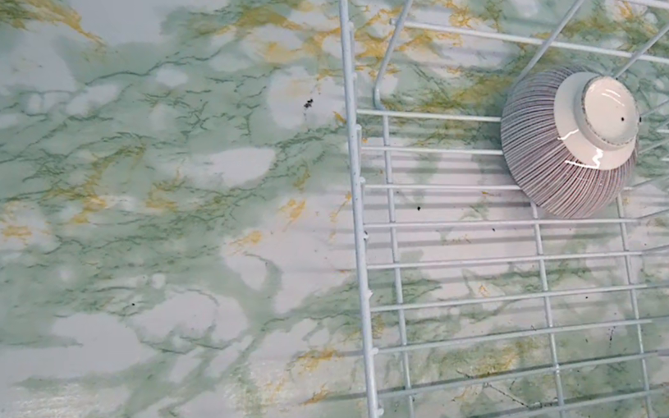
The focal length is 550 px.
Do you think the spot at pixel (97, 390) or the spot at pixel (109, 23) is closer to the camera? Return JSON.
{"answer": "spot at pixel (97, 390)"}
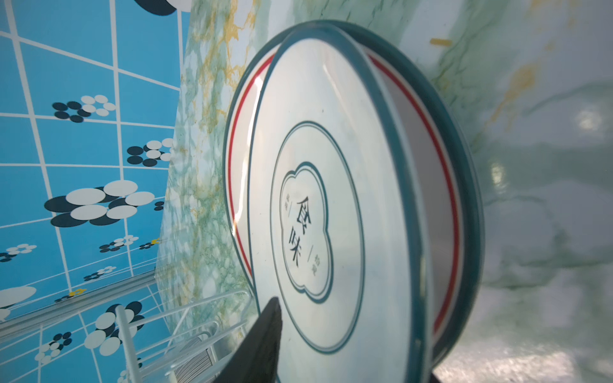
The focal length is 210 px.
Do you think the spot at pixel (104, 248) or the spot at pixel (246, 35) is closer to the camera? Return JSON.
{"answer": "spot at pixel (246, 35)"}
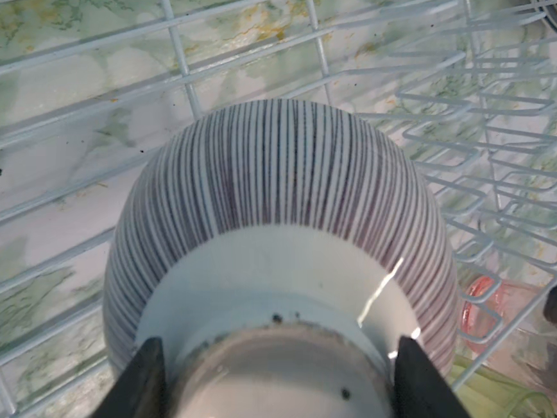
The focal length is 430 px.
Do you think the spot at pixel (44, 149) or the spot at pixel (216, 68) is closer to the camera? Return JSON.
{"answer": "spot at pixel (44, 149)"}
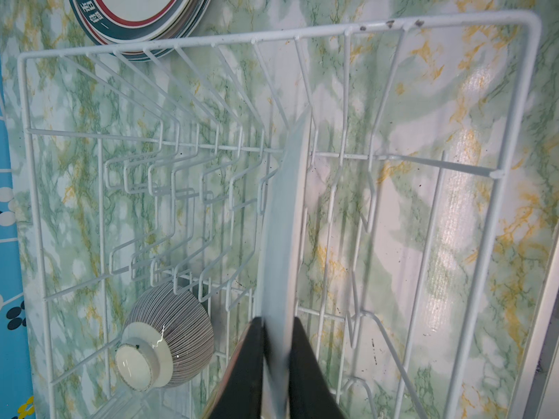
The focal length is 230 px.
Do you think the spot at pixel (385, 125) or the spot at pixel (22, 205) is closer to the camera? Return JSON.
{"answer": "spot at pixel (385, 125)"}
